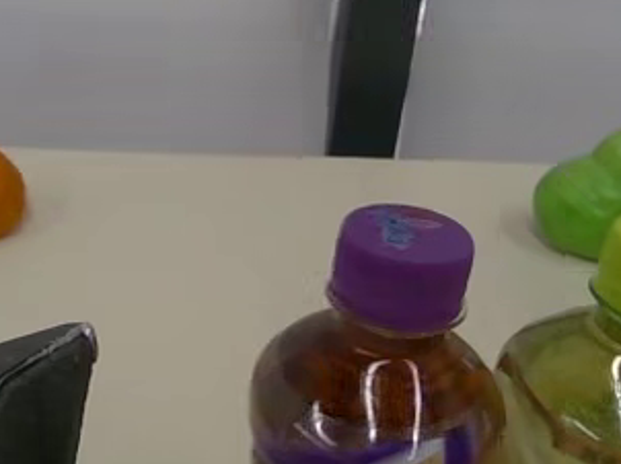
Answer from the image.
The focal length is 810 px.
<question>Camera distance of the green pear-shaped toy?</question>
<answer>50.7 cm</answer>
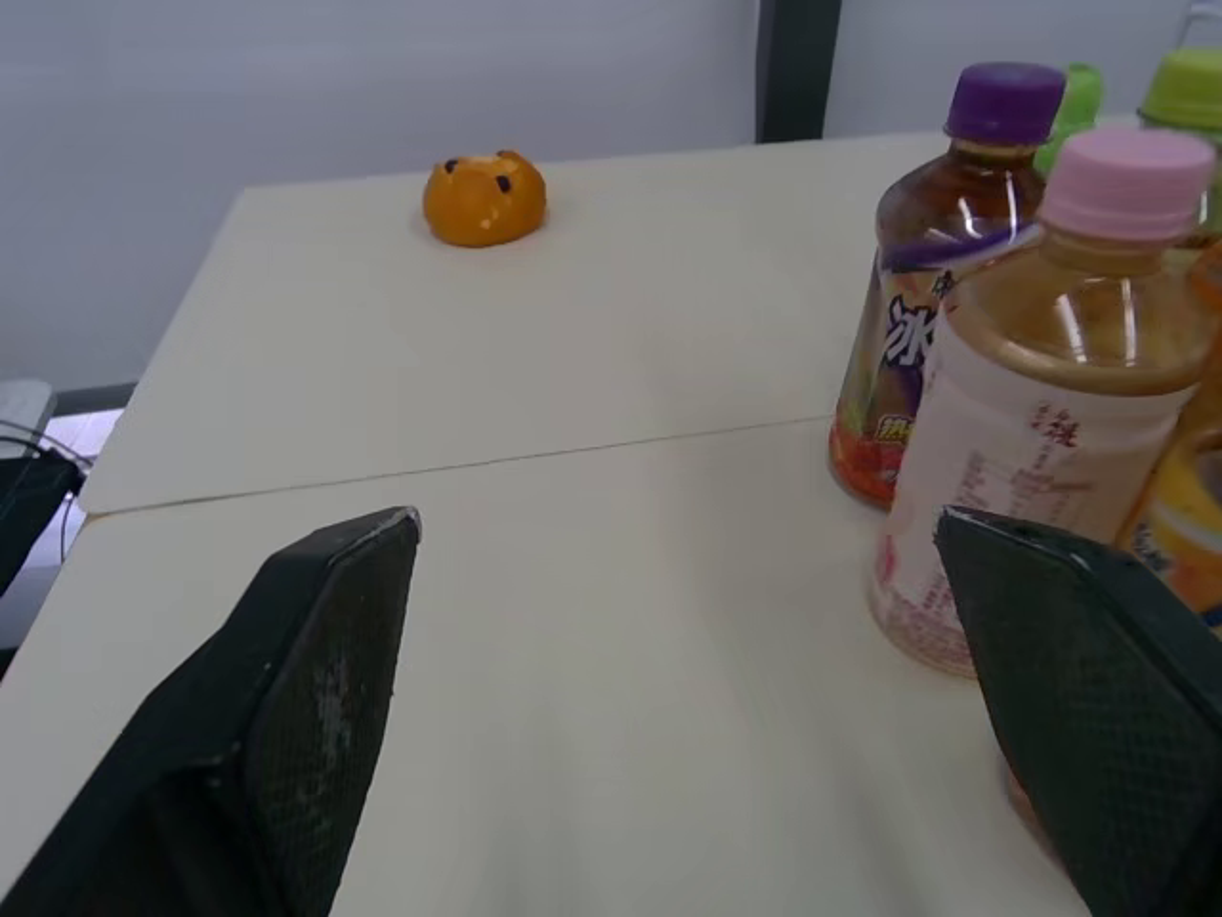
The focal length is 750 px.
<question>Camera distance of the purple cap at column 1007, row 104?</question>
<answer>21.0 cm</answer>
